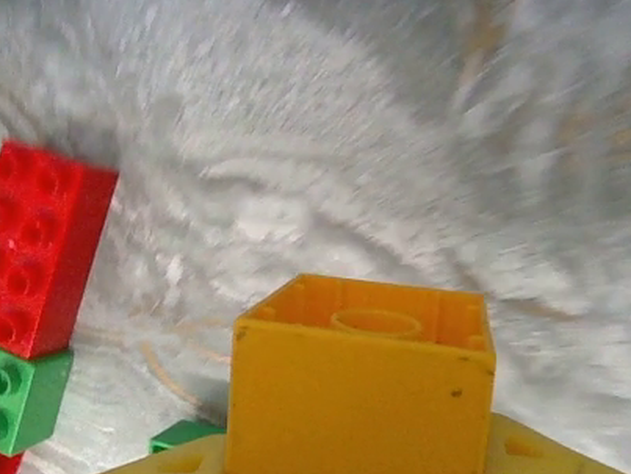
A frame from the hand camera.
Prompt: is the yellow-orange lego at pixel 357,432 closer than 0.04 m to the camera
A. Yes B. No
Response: B

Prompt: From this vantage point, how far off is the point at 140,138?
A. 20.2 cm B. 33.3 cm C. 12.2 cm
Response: A

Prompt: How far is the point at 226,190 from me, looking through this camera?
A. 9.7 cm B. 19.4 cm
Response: B

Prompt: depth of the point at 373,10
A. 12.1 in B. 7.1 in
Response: B

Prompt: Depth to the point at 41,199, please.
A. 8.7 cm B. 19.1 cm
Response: B

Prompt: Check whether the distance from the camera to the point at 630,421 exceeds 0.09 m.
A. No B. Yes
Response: B

